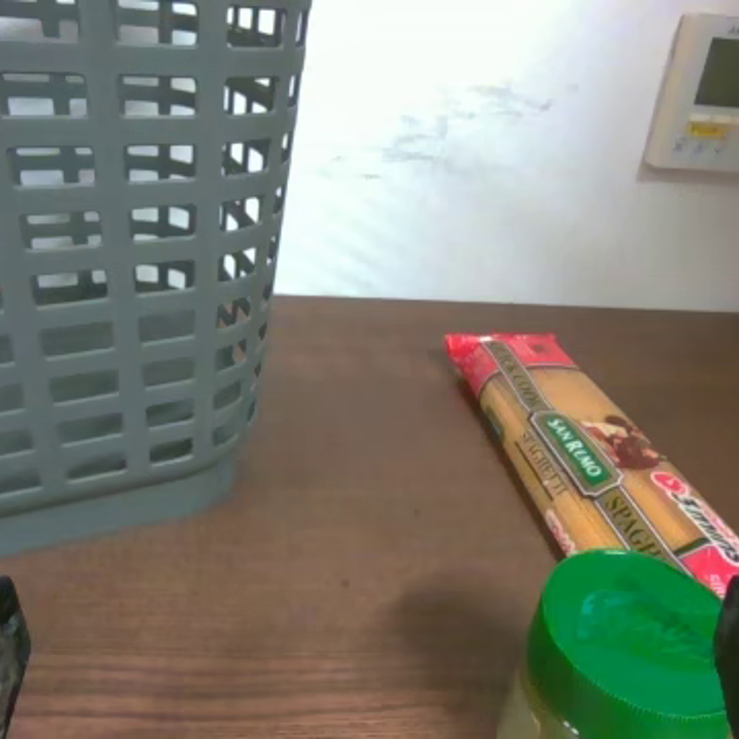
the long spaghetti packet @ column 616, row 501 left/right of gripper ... right
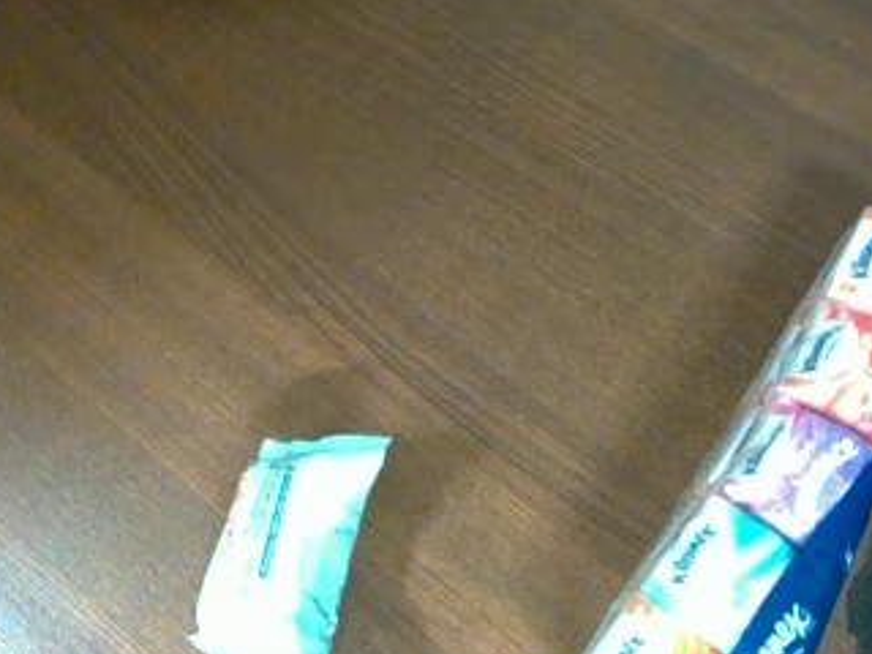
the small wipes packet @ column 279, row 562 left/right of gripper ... left
